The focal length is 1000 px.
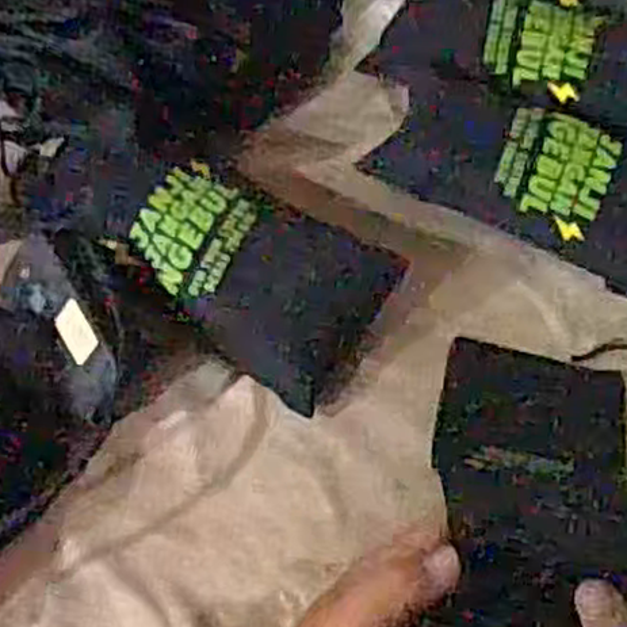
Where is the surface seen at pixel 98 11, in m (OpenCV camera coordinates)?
(-0.124, -0.174, 0.584)

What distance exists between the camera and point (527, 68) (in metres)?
0.57

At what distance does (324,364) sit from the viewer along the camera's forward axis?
535 mm

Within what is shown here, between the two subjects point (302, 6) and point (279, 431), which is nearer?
point (279, 431)

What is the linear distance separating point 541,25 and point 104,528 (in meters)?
0.37

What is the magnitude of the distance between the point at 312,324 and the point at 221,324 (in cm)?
4.8

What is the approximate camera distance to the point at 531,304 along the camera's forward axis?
0.55 meters

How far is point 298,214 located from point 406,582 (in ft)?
0.81

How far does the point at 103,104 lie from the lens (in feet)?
1.86

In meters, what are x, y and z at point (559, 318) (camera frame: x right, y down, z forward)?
(0.136, 0.003, 0.552)

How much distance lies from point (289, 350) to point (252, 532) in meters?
0.10

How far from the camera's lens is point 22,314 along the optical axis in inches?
21.32

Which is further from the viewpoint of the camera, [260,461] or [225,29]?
[225,29]

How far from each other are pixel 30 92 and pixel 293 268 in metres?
0.19

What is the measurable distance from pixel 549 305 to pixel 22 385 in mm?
288

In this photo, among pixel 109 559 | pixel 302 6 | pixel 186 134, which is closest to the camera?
pixel 109 559

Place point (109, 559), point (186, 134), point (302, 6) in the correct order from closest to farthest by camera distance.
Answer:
point (109, 559) → point (186, 134) → point (302, 6)

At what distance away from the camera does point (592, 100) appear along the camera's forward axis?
55.7 cm

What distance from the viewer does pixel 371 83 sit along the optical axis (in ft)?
1.98

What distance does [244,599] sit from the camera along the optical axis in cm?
49.8

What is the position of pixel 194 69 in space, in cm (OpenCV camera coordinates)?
(-6.9, -14.0, 58.2)

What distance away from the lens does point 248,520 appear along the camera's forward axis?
0.52 m
